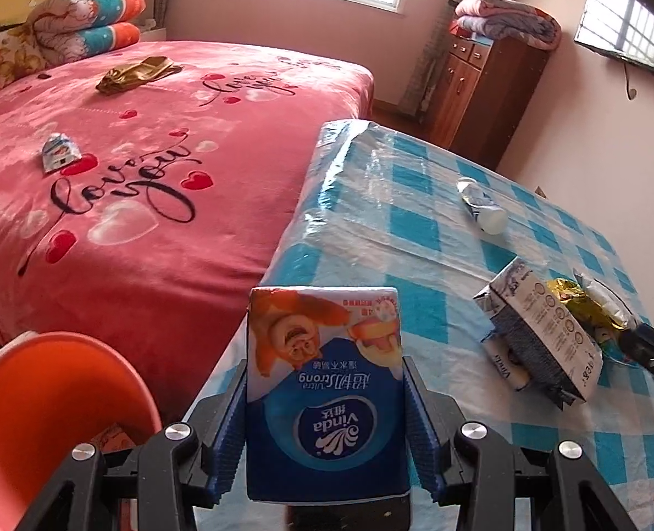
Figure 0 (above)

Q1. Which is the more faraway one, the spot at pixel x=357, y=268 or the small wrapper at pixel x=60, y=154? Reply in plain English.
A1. Depth comparison of the spot at pixel x=357, y=268 and the small wrapper at pixel x=60, y=154: the farther is the small wrapper at pixel x=60, y=154.

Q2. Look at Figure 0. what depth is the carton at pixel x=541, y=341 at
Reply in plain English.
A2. The carton at pixel x=541, y=341 lies at roughly 214 millimetres from the camera.

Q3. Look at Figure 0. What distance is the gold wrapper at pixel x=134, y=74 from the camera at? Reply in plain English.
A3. The range from the camera to the gold wrapper at pixel x=134, y=74 is 824 millimetres.

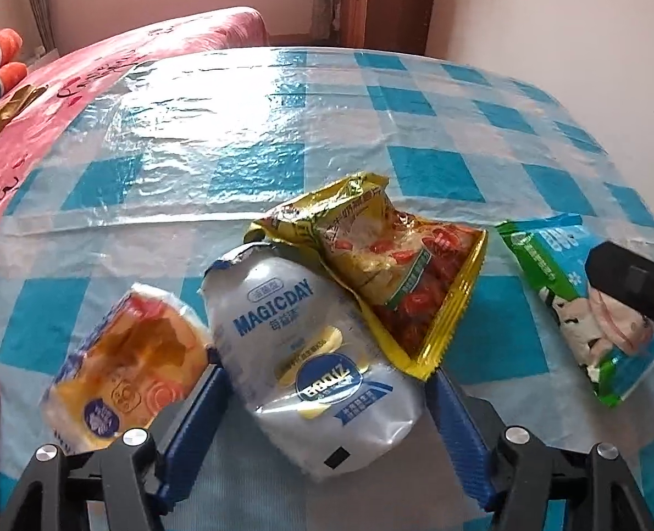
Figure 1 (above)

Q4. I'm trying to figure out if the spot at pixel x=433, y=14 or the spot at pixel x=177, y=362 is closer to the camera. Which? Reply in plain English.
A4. Depth-wise, of the spot at pixel x=433, y=14 and the spot at pixel x=177, y=362, the nearer is the spot at pixel x=177, y=362.

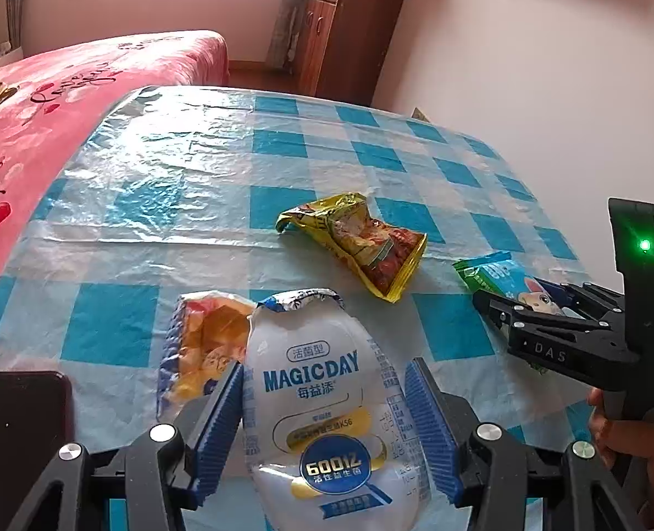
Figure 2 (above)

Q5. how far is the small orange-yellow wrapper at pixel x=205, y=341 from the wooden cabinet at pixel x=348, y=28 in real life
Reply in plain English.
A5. Straight-line distance, the wooden cabinet at pixel x=348, y=28 to the small orange-yellow wrapper at pixel x=205, y=341: 1646 millimetres.

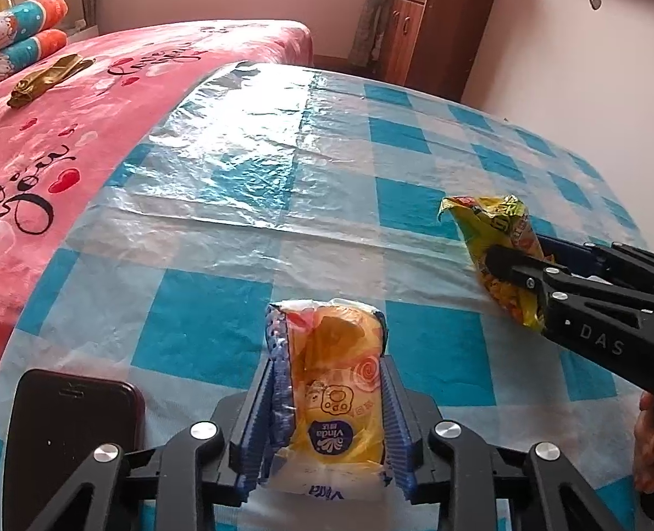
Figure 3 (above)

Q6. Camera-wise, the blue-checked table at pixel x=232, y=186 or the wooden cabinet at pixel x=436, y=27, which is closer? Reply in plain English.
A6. Looking at the blue-checked table at pixel x=232, y=186 and the wooden cabinet at pixel x=436, y=27, the camera sits closer to the blue-checked table.

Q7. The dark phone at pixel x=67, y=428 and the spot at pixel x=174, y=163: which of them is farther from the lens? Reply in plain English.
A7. Of the dark phone at pixel x=67, y=428 and the spot at pixel x=174, y=163, the camera is farther from the spot at pixel x=174, y=163.

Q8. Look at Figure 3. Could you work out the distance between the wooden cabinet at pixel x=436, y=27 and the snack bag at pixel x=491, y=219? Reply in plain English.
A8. The 3D distance between the wooden cabinet at pixel x=436, y=27 and the snack bag at pixel x=491, y=219 comes to 1550 millimetres.

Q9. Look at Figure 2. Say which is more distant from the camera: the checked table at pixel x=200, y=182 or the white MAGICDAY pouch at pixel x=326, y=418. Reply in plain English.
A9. Of the two, the checked table at pixel x=200, y=182 and the white MAGICDAY pouch at pixel x=326, y=418, the farther is the checked table.

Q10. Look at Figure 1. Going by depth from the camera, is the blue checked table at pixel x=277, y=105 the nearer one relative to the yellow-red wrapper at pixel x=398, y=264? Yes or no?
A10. no

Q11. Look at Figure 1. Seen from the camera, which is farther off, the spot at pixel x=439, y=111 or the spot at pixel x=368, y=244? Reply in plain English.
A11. Of the spot at pixel x=439, y=111 and the spot at pixel x=368, y=244, the camera is farther from the spot at pixel x=439, y=111.

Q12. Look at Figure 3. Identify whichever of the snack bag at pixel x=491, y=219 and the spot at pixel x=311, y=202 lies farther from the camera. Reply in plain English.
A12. Between the snack bag at pixel x=491, y=219 and the spot at pixel x=311, y=202, the one lying at greater depth is the spot at pixel x=311, y=202.

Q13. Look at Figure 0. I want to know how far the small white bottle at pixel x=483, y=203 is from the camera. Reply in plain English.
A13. The distance between the lens and the small white bottle at pixel x=483, y=203 is 391 millimetres.

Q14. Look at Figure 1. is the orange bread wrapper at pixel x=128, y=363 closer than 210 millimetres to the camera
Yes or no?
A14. yes

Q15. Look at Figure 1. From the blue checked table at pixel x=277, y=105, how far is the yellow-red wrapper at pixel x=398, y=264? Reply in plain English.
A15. distance from the blue checked table at pixel x=277, y=105 to the yellow-red wrapper at pixel x=398, y=264 is roughly 198 millimetres

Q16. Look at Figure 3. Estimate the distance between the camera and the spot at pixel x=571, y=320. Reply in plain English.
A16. The camera is separated from the spot at pixel x=571, y=320 by 102 millimetres.

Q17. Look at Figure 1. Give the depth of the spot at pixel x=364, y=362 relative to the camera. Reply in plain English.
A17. Looking through the camera, the spot at pixel x=364, y=362 is about 110 millimetres away.

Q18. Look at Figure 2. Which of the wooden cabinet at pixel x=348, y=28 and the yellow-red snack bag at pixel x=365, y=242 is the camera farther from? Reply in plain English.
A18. Between the wooden cabinet at pixel x=348, y=28 and the yellow-red snack bag at pixel x=365, y=242, the more distant from the lens is the wooden cabinet.

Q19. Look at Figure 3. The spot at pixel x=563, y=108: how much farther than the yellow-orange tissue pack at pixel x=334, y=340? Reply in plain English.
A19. Taking the yellow-orange tissue pack at pixel x=334, y=340 as the reference, the spot at pixel x=563, y=108 is farther away by 630 millimetres.

